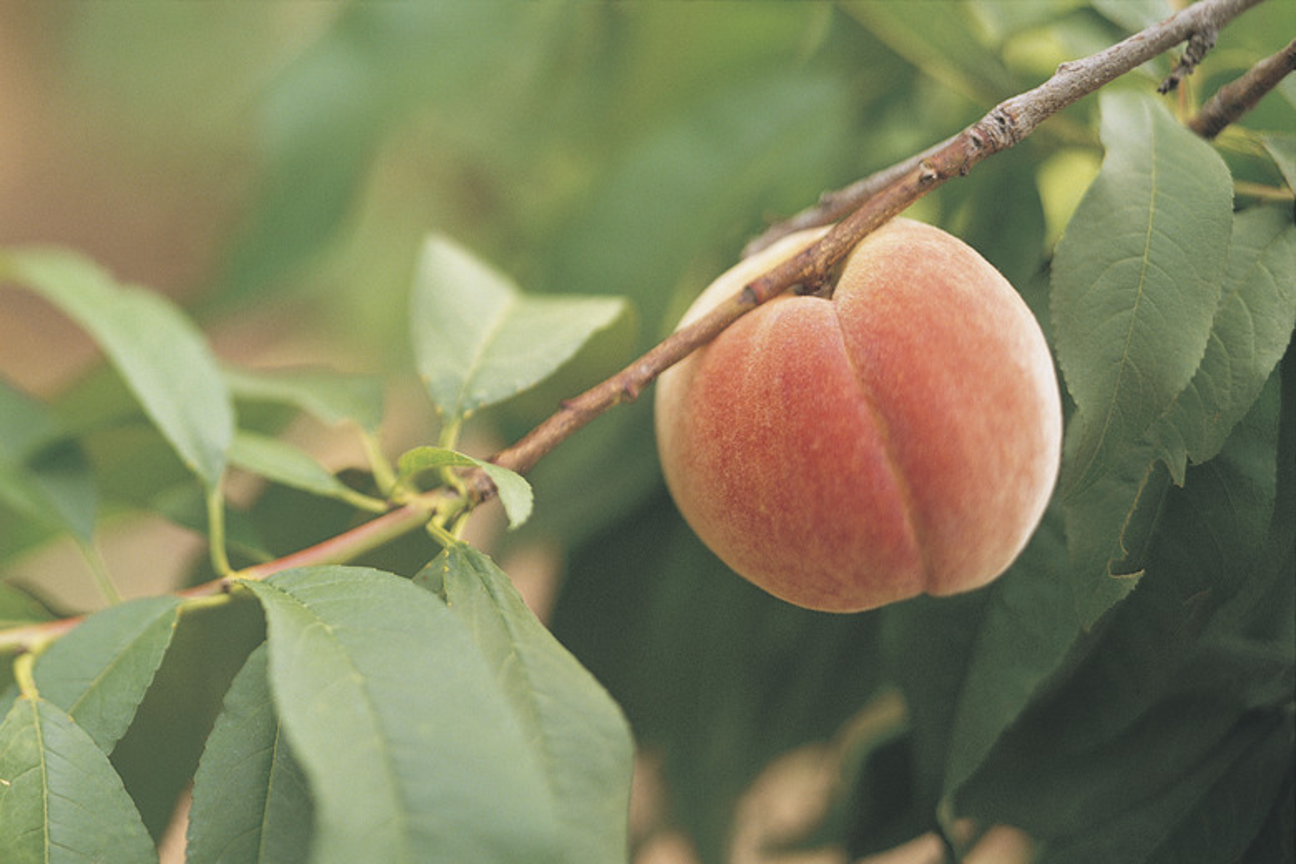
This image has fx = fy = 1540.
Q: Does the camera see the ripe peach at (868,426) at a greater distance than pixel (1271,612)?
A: No
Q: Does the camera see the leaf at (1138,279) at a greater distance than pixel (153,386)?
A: No
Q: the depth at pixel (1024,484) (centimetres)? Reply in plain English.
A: Pixel (1024,484) lies at roughly 27 cm from the camera.
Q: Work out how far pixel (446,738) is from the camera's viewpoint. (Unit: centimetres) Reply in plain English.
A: Pixel (446,738) is at a depth of 24 cm.
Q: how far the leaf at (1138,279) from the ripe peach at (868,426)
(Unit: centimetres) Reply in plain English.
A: The leaf at (1138,279) and the ripe peach at (868,426) sit about 5 cm from each other.
